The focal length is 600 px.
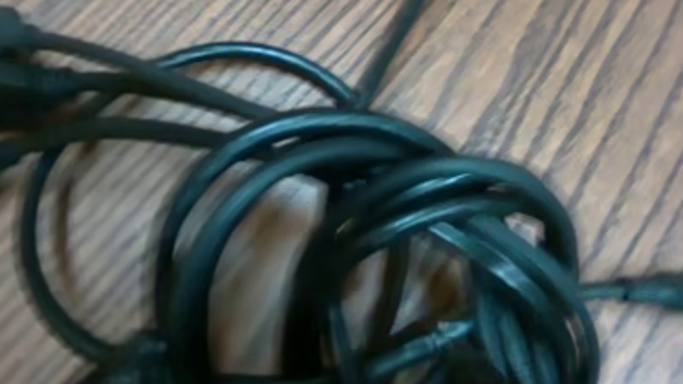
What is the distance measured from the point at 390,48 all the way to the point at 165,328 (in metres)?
0.101

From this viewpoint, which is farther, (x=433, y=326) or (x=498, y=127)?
(x=498, y=127)

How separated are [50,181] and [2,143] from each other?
0.050 feet

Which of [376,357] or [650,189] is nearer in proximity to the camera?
[376,357]

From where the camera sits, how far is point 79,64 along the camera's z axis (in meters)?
0.159

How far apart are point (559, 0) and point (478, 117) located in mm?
45

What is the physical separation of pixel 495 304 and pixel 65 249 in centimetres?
10.6

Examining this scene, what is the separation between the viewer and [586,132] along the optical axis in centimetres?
16.6

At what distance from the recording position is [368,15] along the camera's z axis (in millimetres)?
169

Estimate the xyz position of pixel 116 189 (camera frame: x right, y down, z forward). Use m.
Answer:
(-0.059, -0.001, 0.154)

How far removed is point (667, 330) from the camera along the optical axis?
0.156 m

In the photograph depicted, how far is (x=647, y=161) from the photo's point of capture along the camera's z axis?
16.6 centimetres

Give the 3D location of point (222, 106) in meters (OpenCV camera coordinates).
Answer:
(-0.031, -0.022, 0.152)

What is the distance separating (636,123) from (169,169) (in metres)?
0.128

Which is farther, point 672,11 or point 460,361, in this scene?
point 672,11

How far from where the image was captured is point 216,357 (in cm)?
14.6

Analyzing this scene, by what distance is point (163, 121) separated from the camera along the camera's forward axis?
149 mm

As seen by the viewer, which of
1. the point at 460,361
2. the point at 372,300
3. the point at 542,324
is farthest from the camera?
the point at 372,300

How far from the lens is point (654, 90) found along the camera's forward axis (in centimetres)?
17.1

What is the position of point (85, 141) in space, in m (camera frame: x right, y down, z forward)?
(-0.069, -0.014, 0.156)

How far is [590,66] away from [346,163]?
10.3 centimetres

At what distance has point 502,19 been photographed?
0.565 feet

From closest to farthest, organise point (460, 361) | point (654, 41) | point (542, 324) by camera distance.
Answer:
point (460, 361), point (542, 324), point (654, 41)
